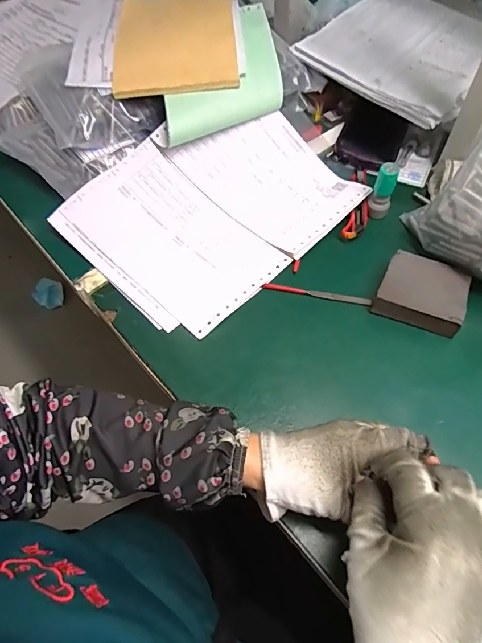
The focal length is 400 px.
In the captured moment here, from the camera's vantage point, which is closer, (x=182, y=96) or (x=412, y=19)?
(x=182, y=96)

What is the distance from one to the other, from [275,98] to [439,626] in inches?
20.61

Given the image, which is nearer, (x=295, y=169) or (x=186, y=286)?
(x=186, y=286)

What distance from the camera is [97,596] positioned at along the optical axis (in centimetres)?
24.3

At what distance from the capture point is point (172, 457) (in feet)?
0.877

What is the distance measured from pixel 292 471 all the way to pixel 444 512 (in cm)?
9.4

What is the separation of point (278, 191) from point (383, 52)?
0.264m

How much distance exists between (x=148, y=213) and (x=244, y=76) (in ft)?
0.645

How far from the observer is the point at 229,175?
1.663ft

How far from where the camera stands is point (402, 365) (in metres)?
0.377

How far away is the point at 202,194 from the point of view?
1.653ft

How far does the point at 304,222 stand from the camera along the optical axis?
0.465m

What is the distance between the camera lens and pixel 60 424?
0.282m

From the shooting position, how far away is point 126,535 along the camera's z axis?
0.413 metres

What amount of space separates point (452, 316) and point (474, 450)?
0.395 feet

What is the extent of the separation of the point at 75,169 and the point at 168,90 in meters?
0.144

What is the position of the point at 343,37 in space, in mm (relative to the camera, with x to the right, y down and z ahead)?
(142, -391, 575)

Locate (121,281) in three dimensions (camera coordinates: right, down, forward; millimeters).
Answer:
(-127, -42, 434)

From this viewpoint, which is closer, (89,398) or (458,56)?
(89,398)

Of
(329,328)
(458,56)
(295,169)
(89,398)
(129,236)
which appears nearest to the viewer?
(89,398)

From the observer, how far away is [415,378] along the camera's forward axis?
0.368m

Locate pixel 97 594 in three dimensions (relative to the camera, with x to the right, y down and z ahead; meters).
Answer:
(-0.090, 0.171, 0.245)

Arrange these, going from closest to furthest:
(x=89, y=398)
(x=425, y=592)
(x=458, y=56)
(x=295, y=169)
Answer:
(x=425, y=592)
(x=89, y=398)
(x=295, y=169)
(x=458, y=56)
